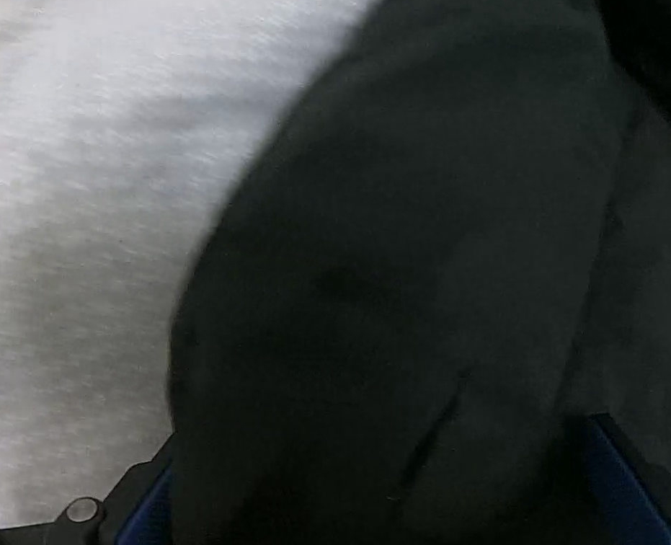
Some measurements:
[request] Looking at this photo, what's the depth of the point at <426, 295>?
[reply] Its depth is about 9.6 cm.
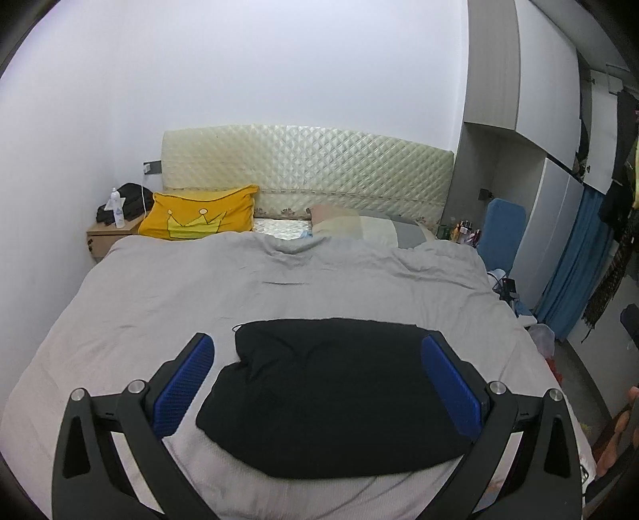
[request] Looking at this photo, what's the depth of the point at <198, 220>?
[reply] Its depth is about 103.3 cm.
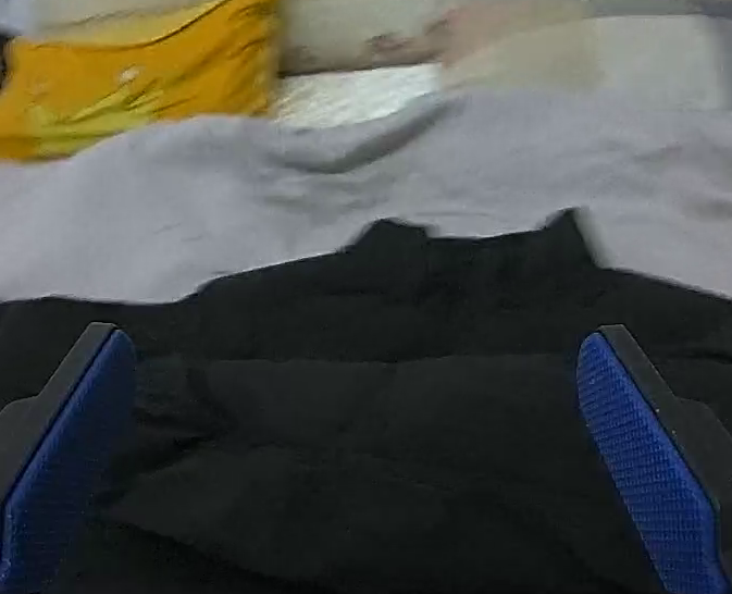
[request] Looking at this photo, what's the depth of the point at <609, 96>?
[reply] Its depth is about 69.2 cm.
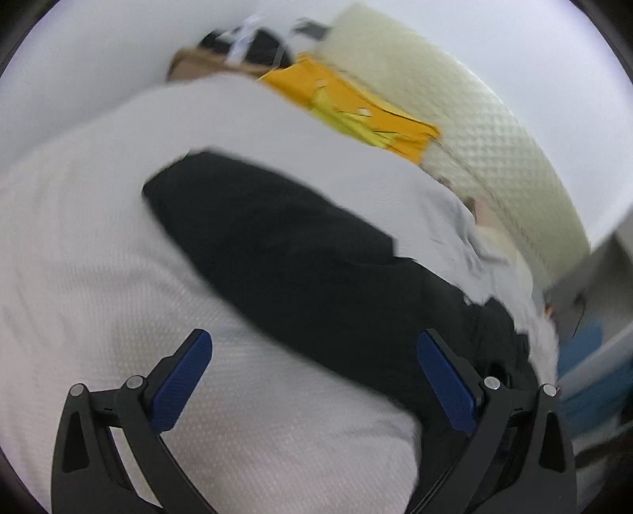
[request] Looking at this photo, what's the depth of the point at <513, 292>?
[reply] Its depth is about 62.3 cm.
